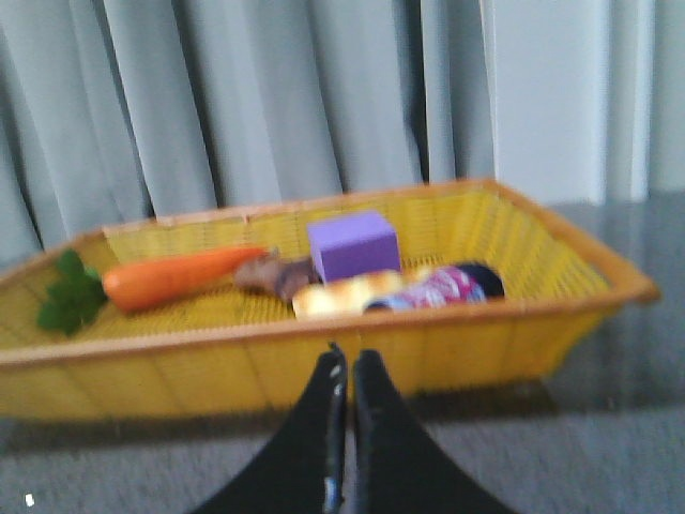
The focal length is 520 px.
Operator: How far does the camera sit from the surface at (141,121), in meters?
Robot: 0.611 m
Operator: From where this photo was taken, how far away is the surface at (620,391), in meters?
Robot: 0.278 m
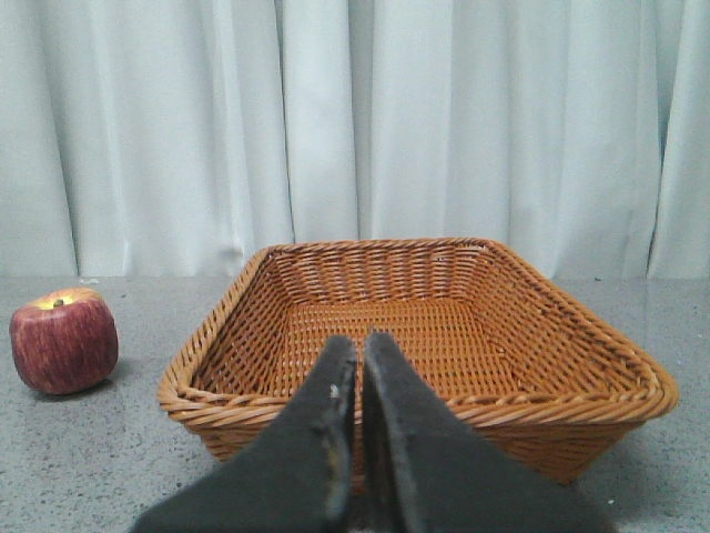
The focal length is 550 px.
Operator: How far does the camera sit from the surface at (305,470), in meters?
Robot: 0.063 m
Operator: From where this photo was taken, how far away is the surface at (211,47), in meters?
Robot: 0.633 m
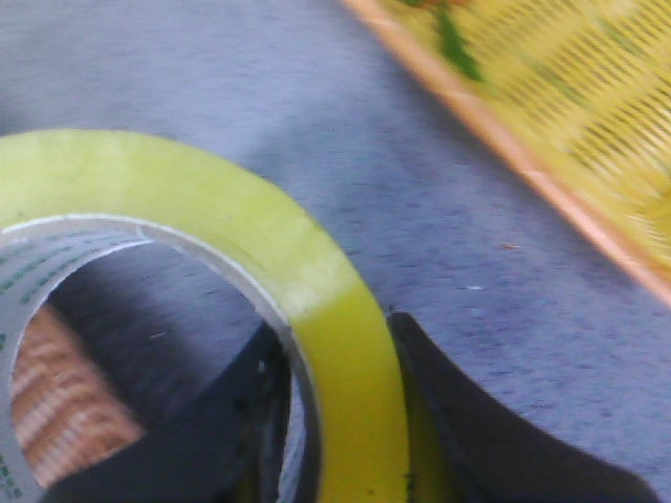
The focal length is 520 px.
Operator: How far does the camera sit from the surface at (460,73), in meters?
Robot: 0.220 m
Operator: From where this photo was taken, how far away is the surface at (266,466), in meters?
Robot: 0.057 m
